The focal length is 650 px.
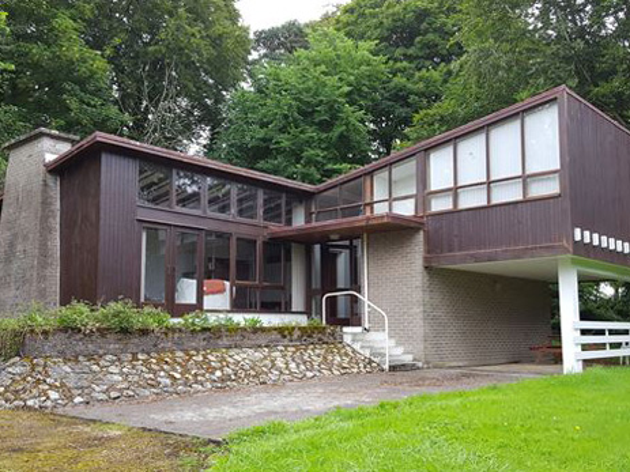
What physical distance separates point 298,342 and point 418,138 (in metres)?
12.1

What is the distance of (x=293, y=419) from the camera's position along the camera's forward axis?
638 centimetres

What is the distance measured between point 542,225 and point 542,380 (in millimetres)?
3474

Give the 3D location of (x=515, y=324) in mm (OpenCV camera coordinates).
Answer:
(4842, 2141, 15690)

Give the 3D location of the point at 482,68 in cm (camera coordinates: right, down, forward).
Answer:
(508, -508, 1967)

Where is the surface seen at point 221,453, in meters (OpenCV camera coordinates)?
(-0.71, 1.65, 4.91)

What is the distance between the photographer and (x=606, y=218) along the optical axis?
41.4 ft

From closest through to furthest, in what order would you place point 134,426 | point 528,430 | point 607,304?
point 528,430
point 134,426
point 607,304

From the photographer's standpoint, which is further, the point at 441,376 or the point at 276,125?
the point at 276,125

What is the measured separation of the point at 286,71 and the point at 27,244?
1411 centimetres

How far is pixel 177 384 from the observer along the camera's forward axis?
30.1 feet

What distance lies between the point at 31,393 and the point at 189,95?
70.0 ft

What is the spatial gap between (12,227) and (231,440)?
11.0 meters

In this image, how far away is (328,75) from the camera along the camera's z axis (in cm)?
2614

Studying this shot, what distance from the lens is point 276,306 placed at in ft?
49.8

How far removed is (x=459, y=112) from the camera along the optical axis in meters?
21.2

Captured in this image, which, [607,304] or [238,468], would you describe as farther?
[607,304]

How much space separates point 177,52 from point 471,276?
17.1m

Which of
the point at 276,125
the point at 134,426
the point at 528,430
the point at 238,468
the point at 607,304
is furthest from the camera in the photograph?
the point at 276,125

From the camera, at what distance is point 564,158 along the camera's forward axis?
1159cm

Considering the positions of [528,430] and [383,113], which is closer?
[528,430]

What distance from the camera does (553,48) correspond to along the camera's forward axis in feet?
61.0

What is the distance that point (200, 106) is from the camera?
94.4ft
